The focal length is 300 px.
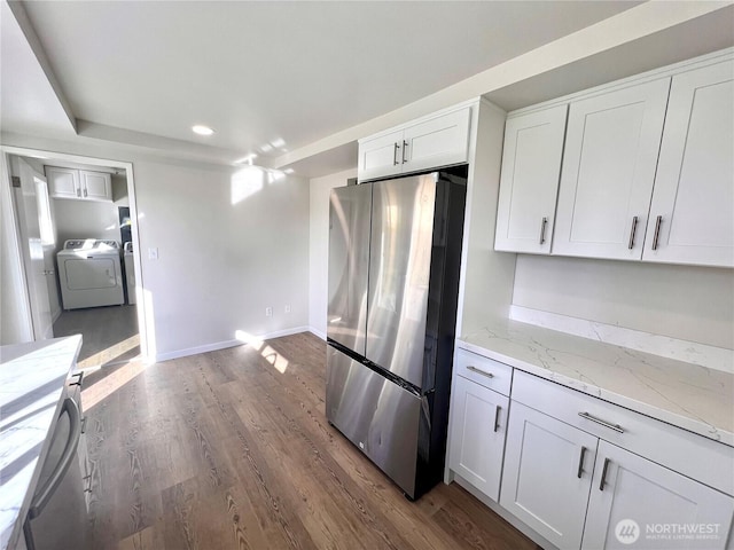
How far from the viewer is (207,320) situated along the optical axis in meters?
3.56

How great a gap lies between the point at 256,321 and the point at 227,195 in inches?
63.4

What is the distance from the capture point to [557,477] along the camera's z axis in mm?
1322

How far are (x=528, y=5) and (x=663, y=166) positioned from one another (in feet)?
2.86

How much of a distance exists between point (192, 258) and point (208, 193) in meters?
0.75

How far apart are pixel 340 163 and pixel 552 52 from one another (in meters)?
2.17

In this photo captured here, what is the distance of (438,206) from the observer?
1480 millimetres

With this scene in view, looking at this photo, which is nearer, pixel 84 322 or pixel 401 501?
pixel 401 501

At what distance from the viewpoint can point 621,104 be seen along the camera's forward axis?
138 centimetres

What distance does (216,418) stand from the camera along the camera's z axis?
2.37 metres

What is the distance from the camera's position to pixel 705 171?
1192 millimetres

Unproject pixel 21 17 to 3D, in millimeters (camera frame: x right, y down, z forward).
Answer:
(-1360, -1013, 1182)

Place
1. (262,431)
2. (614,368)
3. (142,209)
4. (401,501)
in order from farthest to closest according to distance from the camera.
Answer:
(142,209)
(262,431)
(401,501)
(614,368)

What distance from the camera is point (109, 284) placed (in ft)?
17.0

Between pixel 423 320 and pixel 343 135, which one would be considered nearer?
pixel 423 320

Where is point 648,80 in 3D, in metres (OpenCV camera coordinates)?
(1.21, -0.84, 1.30)

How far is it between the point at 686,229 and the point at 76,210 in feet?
24.8

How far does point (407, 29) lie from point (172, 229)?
3016 millimetres

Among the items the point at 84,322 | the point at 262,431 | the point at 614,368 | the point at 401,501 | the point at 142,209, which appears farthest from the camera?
the point at 84,322

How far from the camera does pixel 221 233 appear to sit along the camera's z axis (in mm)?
3510

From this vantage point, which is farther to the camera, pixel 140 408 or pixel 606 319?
pixel 140 408

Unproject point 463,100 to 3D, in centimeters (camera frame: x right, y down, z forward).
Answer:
(54, -97, 166)

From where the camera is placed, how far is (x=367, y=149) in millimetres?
2135
